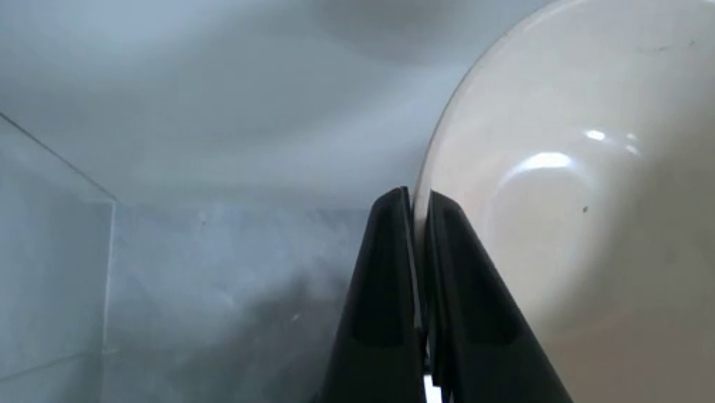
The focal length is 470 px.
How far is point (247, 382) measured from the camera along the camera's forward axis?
0.711 metres

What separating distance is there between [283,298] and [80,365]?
277 mm

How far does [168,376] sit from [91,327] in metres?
0.132

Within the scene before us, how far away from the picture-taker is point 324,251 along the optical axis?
28.85 inches

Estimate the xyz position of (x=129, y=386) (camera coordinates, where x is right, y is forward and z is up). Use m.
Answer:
(-0.333, 0.677, -0.271)

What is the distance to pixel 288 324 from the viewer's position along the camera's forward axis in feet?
2.385

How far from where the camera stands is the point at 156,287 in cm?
69.0

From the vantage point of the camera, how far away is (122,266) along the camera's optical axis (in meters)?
0.685

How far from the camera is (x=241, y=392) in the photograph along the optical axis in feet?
2.321

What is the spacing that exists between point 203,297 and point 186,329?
5.3cm

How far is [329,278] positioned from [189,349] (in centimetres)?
23.3

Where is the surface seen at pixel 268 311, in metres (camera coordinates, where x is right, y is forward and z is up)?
(-0.138, 0.722, -0.172)

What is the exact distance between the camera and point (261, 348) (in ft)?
2.358

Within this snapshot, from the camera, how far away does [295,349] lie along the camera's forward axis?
72.8cm

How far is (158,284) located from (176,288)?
0.027 meters

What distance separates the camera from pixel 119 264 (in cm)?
68.4

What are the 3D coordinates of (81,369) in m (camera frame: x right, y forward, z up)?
(-0.354, 0.598, -0.217)
